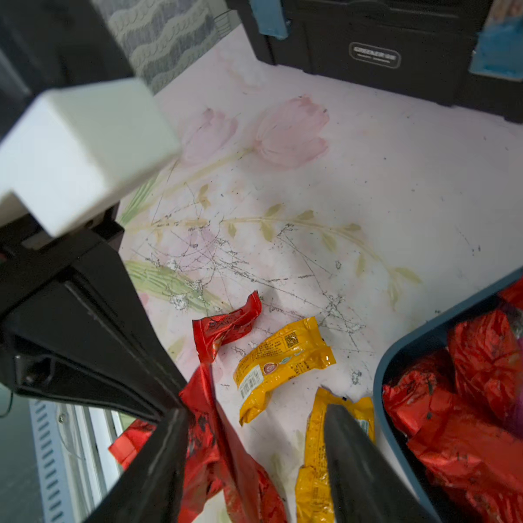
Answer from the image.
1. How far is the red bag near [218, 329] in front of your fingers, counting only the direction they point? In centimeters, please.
About 18.9 cm along the axis.
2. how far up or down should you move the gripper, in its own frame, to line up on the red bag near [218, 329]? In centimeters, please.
In the end effector's frame, the vertical correction needed to align with the red bag near [218, 329] is 11.9 cm down.
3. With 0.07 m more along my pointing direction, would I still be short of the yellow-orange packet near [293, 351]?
Yes.
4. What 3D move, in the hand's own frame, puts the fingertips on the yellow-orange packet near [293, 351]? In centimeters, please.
The hand-frame displacement from the fingertips to the yellow-orange packet near [293, 351] is 3.8 cm to the right, 11.4 cm down and 15.3 cm forward.
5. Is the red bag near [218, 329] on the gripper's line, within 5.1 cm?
No.
